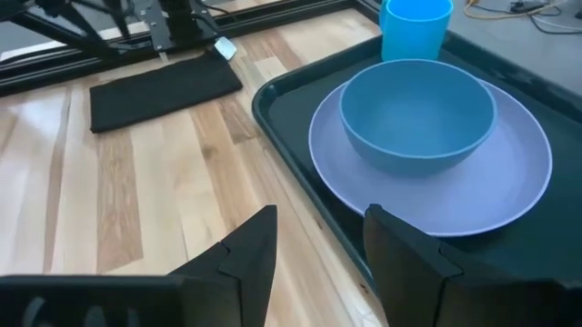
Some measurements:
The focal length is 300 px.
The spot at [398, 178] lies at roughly 32.6 centimetres from the camera.
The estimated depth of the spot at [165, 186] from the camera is 36.1 centimetres.
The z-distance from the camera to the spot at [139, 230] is 32.4 centimetres.
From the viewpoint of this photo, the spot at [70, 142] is 42.2 centimetres away.
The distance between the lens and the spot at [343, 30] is 59.1 centimetres.
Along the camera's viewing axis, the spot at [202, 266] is 6.2 centimetres out.
